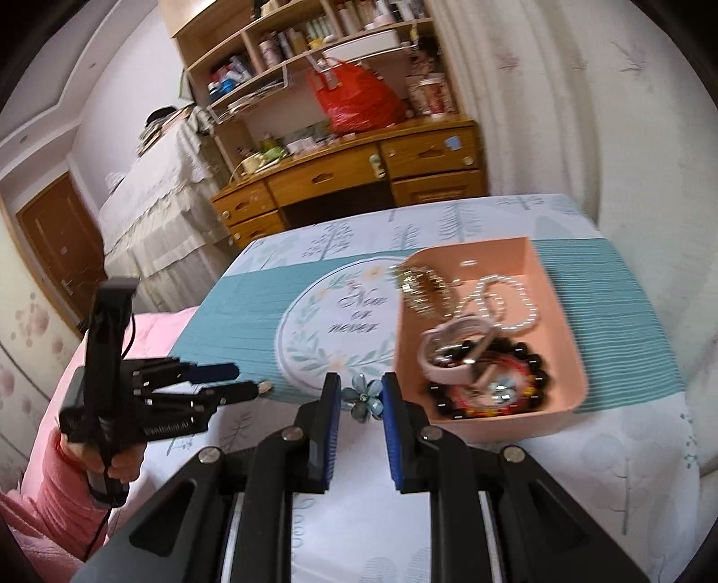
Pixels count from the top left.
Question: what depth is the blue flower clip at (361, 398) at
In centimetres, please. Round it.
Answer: 12

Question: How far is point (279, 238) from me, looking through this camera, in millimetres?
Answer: 537

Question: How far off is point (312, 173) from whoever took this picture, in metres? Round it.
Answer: 0.96

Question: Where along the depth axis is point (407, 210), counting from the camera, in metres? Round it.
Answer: 0.45

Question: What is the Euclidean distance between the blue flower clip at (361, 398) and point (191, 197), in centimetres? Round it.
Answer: 145

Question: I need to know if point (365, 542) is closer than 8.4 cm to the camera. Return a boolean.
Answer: False

